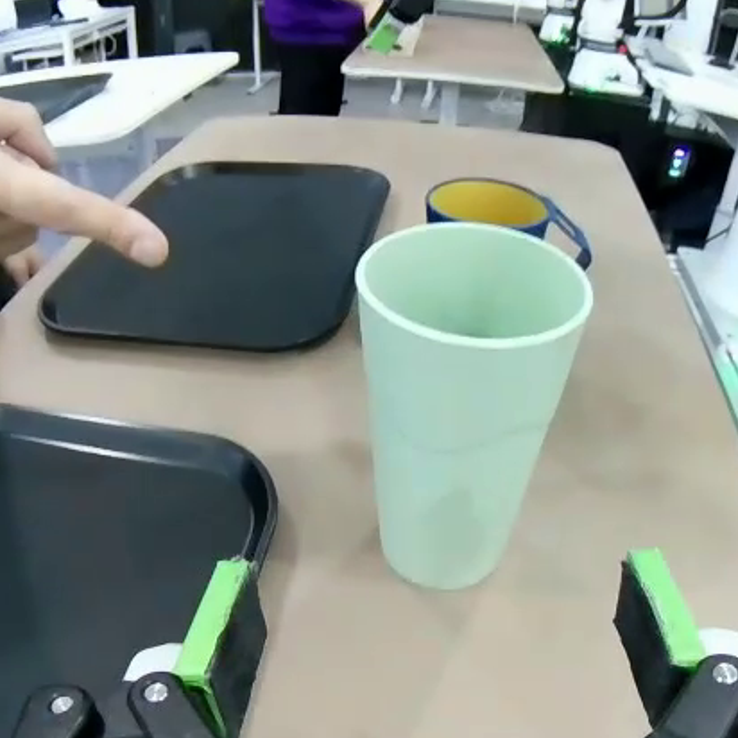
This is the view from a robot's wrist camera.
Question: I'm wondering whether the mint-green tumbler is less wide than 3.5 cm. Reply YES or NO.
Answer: NO

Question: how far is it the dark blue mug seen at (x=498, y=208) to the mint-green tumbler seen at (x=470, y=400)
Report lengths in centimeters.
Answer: 24.5

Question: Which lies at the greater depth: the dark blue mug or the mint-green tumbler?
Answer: dark blue mug

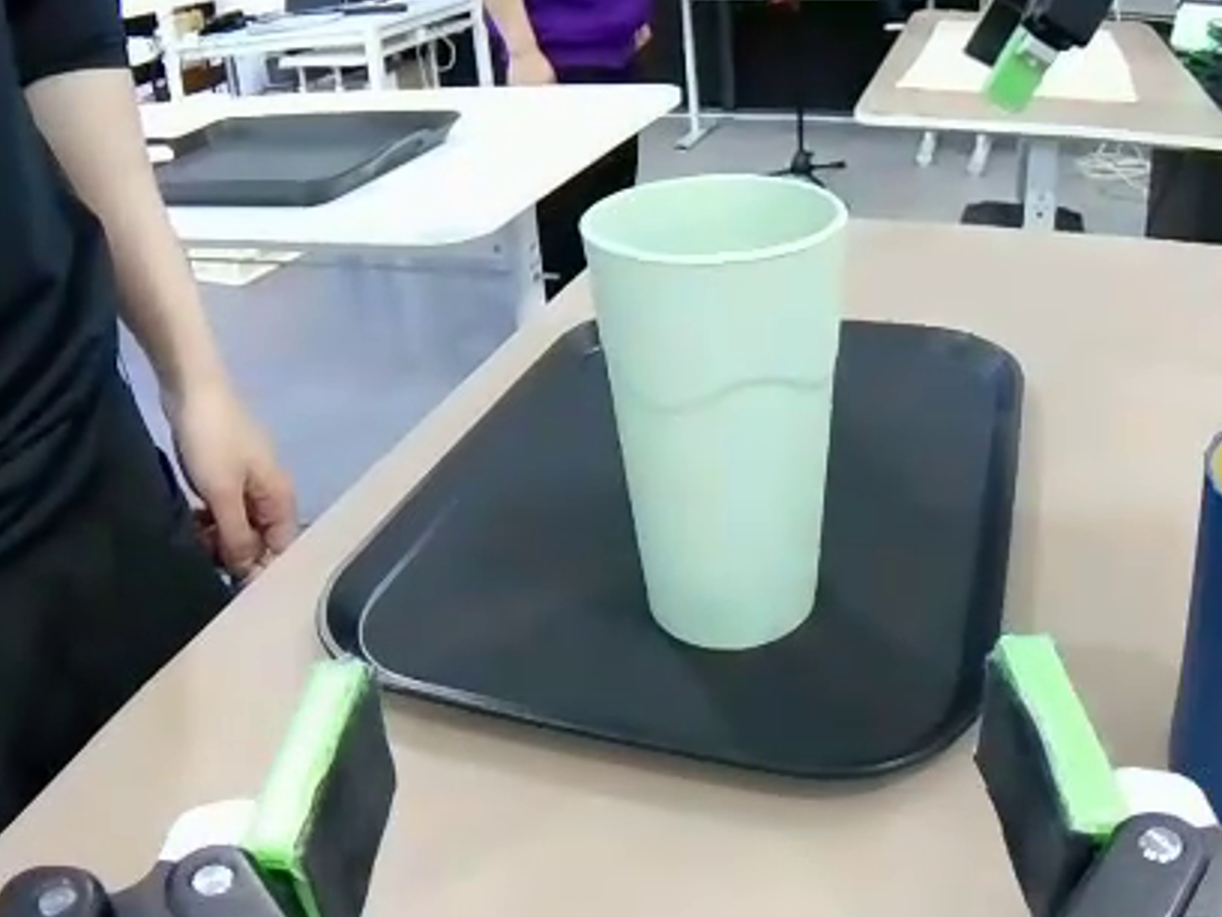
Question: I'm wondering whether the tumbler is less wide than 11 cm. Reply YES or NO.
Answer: YES

